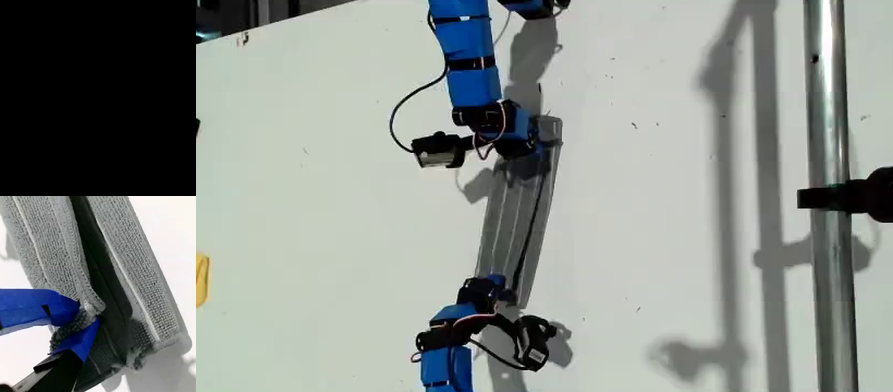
> Range to the folded towel at <141, 285>?
A: 0.13 meters
B: 0.25 meters
A: 0.13 meters
> Range to the point at <195, 339>?
A: 0.02 meters
B: 0.03 meters
C: 0.06 meters
D: 0.13 meters
D: 0.13 meters
> Range to the point at <159, 253>?
A: 0.09 meters
B: 0.14 meters
C: 0.05 meters
D: 0.22 meters
B: 0.14 meters
> Range to the point at <188, 206>?
A: 0.13 meters
B: 0.26 meters
A: 0.13 meters
